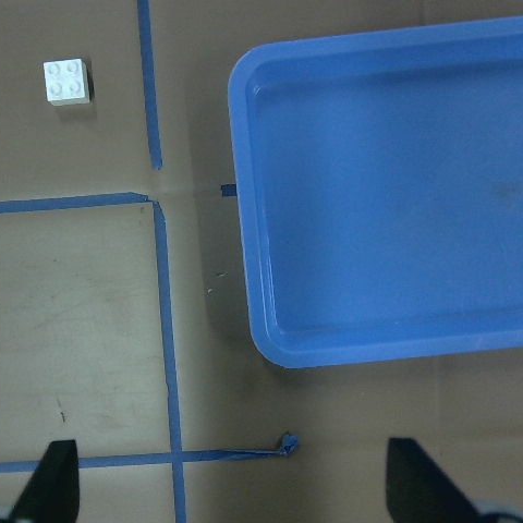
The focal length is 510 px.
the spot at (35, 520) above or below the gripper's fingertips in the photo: below
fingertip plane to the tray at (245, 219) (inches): 10.3
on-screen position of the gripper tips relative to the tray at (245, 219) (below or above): below
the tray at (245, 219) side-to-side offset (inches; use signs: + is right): 1.0
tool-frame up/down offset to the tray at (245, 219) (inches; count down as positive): -2.5
